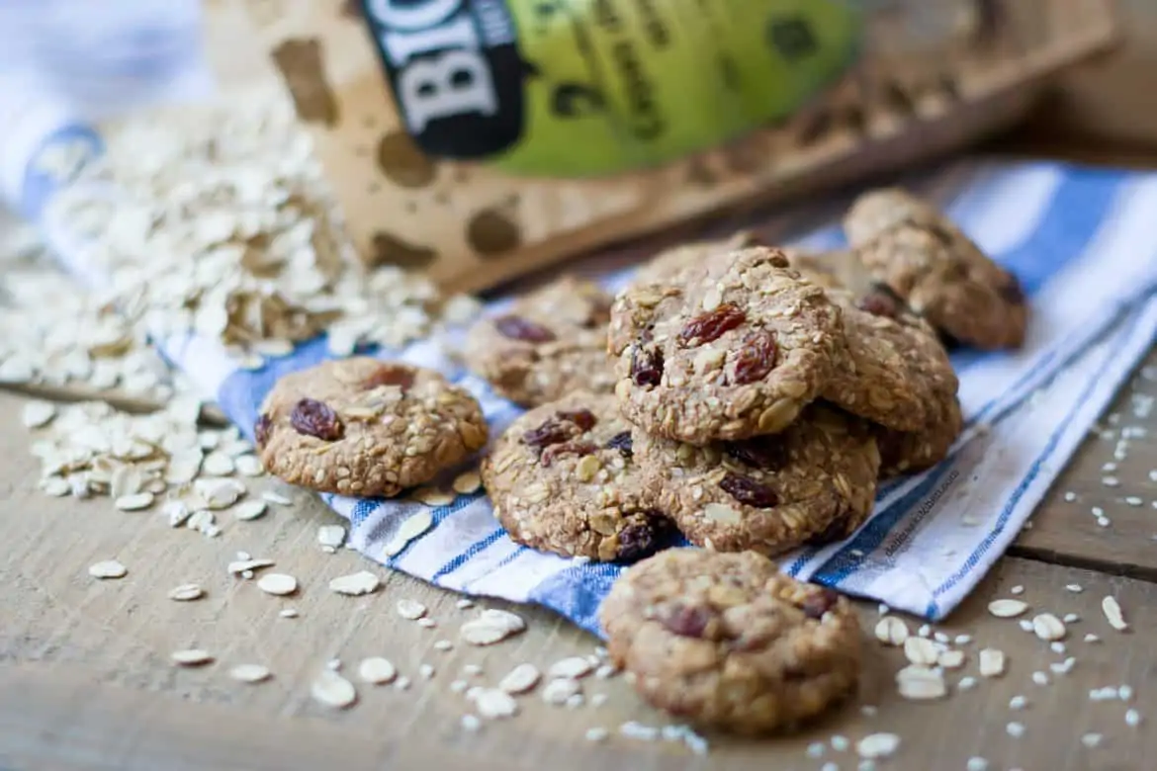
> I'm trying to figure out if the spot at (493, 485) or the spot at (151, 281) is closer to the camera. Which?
the spot at (493, 485)
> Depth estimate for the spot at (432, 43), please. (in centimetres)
61.5 cm
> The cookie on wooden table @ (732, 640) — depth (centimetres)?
43.2 cm
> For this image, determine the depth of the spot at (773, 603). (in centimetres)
44.1 cm
